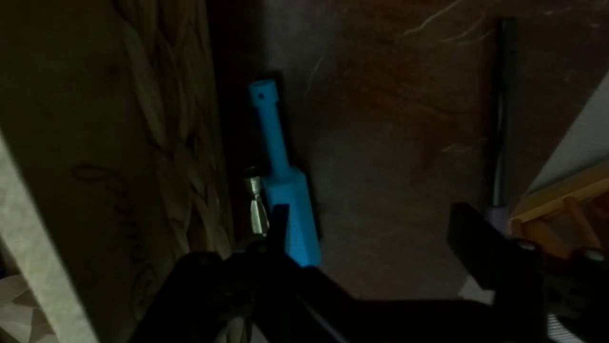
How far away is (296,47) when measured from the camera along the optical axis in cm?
17.1

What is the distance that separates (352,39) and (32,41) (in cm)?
12.8

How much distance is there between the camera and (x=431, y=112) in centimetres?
18.0

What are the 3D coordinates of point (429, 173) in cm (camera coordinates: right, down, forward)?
(7.0, 0.0, 19.9)

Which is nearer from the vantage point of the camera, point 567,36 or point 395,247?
point 567,36

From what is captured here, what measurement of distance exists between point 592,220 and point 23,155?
908 millimetres

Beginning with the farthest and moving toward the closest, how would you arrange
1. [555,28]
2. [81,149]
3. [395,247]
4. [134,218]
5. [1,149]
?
[395,247] > [555,28] > [134,218] > [81,149] > [1,149]

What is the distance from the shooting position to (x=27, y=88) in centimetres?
7.1

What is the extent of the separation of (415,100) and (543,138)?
0.069 meters

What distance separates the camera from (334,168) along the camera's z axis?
204 mm

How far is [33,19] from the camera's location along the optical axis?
0.238ft

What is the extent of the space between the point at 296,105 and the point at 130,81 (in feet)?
0.309

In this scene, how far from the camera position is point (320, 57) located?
17.2cm

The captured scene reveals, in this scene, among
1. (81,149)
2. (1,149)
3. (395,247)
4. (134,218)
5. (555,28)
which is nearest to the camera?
(1,149)

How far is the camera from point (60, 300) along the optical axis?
87 mm

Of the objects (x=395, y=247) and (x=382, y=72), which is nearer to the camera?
(x=382, y=72)

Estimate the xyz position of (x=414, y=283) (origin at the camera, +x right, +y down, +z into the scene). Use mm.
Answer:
(75, 76, 243)

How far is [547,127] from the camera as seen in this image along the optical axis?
175 millimetres

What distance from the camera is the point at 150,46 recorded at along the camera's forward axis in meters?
0.116

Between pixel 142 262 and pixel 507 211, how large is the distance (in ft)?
0.617

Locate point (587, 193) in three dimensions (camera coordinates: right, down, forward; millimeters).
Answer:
(586, 40, 729)

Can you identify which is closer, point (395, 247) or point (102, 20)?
point (102, 20)

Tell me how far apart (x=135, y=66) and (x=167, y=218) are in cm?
5.4
